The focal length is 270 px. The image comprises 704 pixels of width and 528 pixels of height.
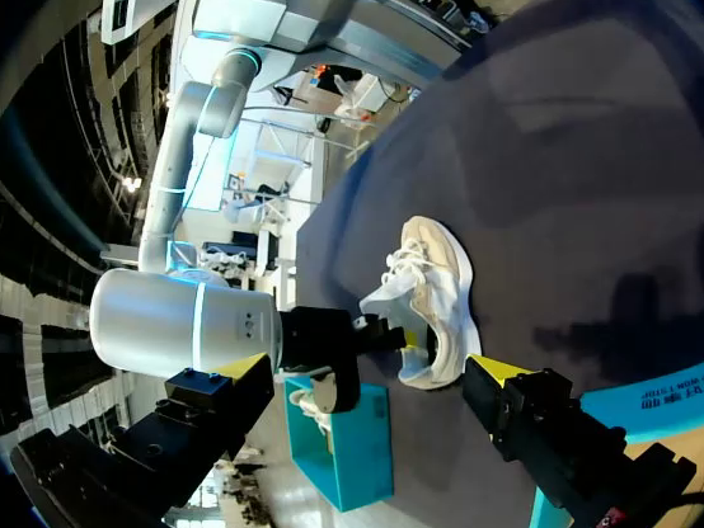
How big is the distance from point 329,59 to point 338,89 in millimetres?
2000

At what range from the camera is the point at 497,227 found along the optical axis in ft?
1.160

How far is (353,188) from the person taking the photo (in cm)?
79.1

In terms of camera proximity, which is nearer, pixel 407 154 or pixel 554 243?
pixel 554 243

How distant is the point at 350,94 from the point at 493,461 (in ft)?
8.920

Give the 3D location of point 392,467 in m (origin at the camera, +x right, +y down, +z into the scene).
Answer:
(0.083, 0.472, 0.485)

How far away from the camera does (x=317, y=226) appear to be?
103.5 cm

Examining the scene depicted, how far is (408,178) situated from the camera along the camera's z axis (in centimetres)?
55.6

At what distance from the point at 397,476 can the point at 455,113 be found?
0.788 meters

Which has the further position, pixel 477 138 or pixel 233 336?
pixel 477 138

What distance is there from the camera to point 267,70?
63.4 centimetres

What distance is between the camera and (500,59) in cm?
33.0

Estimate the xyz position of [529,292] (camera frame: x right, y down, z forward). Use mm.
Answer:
(234, 40, 299)

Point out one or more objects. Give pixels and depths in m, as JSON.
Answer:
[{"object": "shoe", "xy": [439, 278], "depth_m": 0.374}]

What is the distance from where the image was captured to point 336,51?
0.687 meters

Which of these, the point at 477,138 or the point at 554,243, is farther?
the point at 477,138

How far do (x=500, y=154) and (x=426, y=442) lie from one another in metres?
0.527

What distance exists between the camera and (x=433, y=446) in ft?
1.306
